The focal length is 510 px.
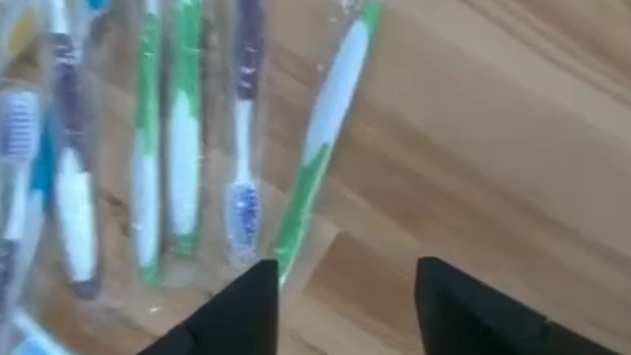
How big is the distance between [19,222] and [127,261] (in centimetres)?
5.1

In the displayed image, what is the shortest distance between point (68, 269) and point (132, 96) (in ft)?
0.276

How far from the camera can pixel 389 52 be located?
0.669 ft

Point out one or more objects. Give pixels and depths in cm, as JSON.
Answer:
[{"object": "green toothbrush", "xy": [321, 127], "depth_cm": 20.9}]

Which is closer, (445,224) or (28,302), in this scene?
(445,224)

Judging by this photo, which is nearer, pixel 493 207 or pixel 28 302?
pixel 493 207

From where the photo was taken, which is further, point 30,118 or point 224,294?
point 30,118

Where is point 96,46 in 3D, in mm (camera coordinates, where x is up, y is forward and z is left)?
(58, 221, 96)

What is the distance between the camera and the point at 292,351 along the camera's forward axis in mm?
217

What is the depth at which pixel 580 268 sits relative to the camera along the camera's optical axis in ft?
0.641

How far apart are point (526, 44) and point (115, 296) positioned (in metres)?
0.204

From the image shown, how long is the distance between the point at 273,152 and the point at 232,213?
31 mm

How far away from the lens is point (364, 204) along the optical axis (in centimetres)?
20.8

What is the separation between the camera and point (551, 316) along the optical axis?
19.8 centimetres

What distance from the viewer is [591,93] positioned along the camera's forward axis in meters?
0.192

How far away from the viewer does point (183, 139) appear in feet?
0.712

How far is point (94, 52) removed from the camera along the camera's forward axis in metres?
0.222

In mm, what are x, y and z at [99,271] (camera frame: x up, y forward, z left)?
(-43, 229, 99)
